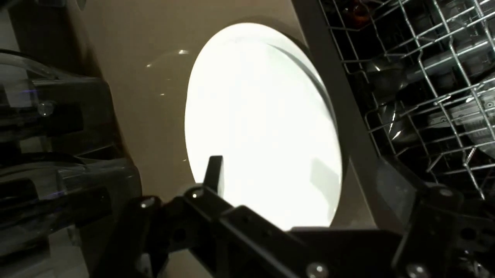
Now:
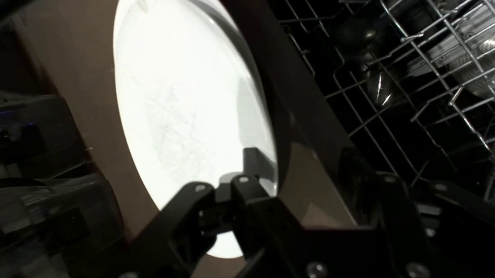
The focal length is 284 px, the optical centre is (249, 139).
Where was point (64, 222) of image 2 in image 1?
[91, 199]
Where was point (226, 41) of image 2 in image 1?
[321, 107]
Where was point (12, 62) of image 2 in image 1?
[58, 37]
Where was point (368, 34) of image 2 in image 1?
[401, 85]
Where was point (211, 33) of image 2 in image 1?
[308, 96]
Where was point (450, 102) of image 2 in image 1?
[461, 159]
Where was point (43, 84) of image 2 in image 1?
[84, 64]
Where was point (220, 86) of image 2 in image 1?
[304, 136]
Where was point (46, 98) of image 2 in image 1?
[91, 80]
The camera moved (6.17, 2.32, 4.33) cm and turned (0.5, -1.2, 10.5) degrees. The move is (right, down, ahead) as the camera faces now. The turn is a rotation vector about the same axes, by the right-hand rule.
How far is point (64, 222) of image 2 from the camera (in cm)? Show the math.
In image 1: (91, 199)
Lens distortion: small
With the camera's turn undone = (91, 199) rotated by (-0.5, 1.2, -10.5) degrees = (112, 228)
Disparity in x = 112 - 64 = 48 px
Pixels from centre = 112 - 249 = -137 px
Depth = (focal length × move right - pixels from centre × move ahead) / disparity = (284 × 6.17 - (-137) × 4.33) / 48 = (1752.28 - (-593.21)) / 48 = 2345.49 / 48 = 48.9 cm
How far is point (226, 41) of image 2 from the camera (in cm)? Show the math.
In image 1: (321, 107)
Lens distortion: small
With the camera's turn undone = (321, 107) rotated by (-0.5, 1.2, -10.5) degrees = (320, 96)
Disparity in x = 320 - 226 = 94 px
Pixels from centre = 320 - 249 = 71 px
Depth = (focal length × move right - pixels from centre × move ahead) / disparity = (284 × 6.17 - 71 × 4.33) / 94 = (1752.28 - 307.43) / 94 = 1444.85 / 94 = 15.4 cm
